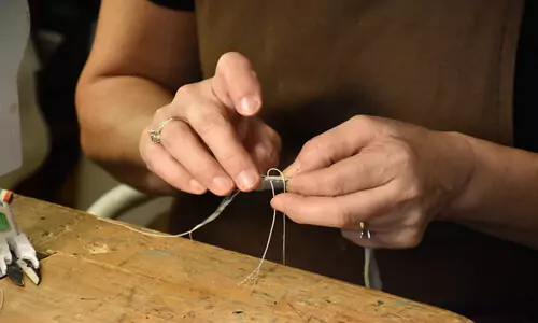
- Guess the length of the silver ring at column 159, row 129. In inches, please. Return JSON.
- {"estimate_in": 0.9}
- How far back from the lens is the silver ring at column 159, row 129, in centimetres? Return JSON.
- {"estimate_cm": 64.9}
